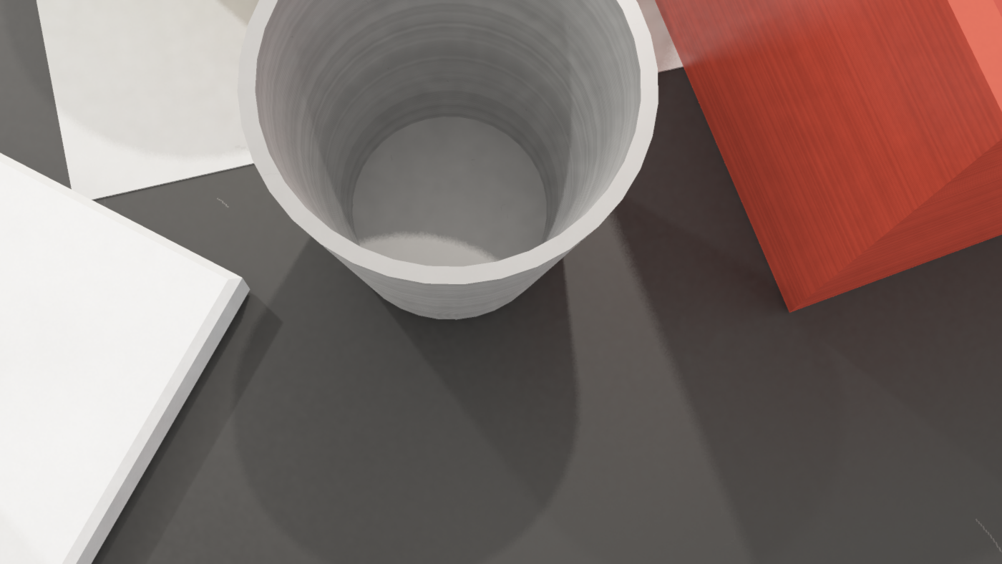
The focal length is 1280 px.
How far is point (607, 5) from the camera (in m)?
0.228
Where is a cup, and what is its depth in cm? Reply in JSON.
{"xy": [448, 134], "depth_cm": 29.7}
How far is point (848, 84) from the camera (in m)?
0.223
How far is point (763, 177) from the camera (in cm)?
28.0
